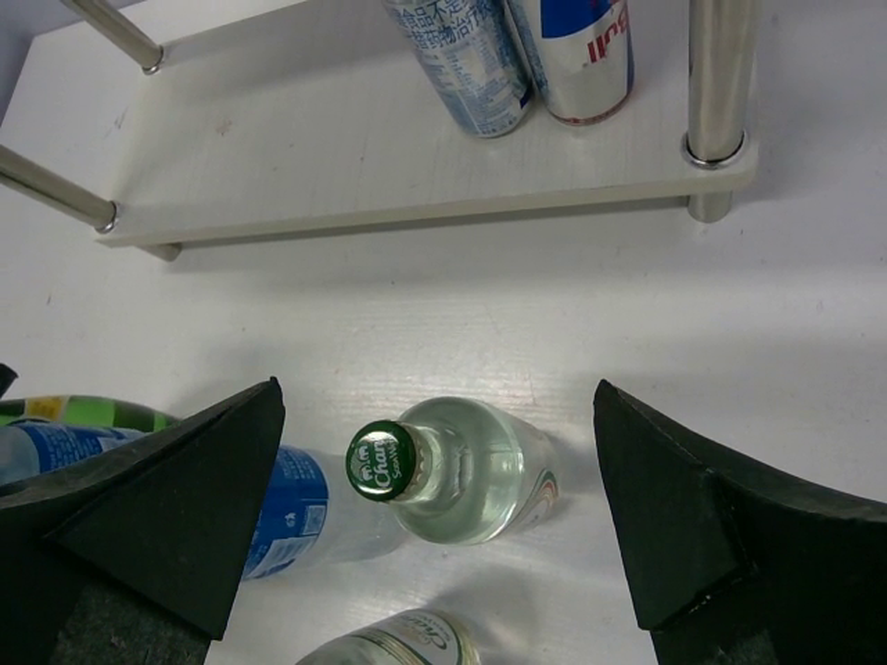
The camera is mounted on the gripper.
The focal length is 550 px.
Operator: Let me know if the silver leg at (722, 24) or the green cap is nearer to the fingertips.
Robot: green cap
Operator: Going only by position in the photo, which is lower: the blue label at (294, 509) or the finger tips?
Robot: the blue label at (294, 509)
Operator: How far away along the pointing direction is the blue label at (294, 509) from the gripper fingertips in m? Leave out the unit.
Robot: 0.013
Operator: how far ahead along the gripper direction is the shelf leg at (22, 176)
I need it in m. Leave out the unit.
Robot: 0.248
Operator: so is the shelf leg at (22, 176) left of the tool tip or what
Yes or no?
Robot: yes
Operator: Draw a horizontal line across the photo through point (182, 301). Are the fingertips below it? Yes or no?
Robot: yes
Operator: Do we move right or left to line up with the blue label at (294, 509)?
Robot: left
